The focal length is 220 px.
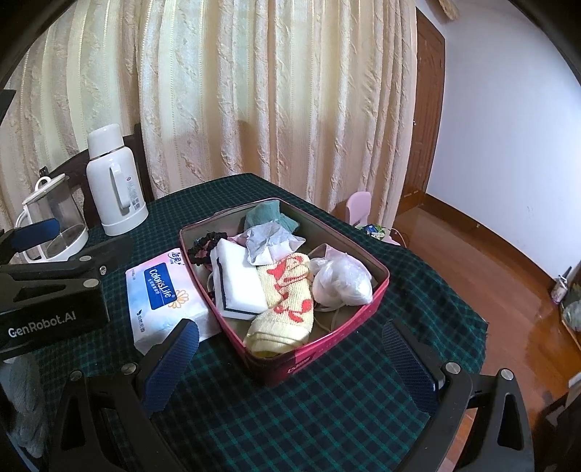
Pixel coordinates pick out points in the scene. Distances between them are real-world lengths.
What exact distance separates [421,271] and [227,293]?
10.25 inches

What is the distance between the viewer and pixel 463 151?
5.211 ft

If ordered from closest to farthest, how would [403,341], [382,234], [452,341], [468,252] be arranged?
[403,341], [452,341], [382,234], [468,252]

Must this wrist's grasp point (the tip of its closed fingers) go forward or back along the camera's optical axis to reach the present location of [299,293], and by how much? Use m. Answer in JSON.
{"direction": "forward", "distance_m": 0.088}

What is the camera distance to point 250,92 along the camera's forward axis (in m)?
0.611

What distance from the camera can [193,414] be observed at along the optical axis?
0.516ft

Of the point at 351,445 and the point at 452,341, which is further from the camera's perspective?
the point at 452,341

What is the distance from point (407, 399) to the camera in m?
0.170

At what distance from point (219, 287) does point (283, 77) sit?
2.443 ft

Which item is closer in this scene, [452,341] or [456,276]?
[452,341]

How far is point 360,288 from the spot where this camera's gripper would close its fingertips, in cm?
8.4

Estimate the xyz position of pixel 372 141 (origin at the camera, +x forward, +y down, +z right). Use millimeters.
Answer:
(992, -589, 412)

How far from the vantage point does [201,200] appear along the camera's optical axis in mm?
500

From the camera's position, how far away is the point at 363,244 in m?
0.372

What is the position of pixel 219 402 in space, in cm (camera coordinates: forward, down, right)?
(17.1, 13.8, -6.8)

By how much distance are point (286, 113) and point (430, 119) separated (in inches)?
68.22

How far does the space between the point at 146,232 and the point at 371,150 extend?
42.30 inches

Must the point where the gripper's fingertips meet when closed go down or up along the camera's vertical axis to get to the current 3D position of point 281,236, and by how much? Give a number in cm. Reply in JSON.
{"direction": "up", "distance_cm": 5.8}

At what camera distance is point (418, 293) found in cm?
26.7

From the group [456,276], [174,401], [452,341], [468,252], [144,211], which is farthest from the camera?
[468,252]

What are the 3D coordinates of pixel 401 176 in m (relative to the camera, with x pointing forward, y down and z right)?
(1.275, -0.522, 0.716)

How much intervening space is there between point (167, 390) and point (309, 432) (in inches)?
5.79

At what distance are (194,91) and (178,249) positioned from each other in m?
0.600

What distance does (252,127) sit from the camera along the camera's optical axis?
0.680 metres

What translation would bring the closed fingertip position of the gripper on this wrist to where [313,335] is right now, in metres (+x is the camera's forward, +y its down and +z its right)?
(0.104, 0.050, 0.023)

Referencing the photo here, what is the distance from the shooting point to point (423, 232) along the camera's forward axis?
1.846 metres

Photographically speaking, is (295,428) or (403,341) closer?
(403,341)
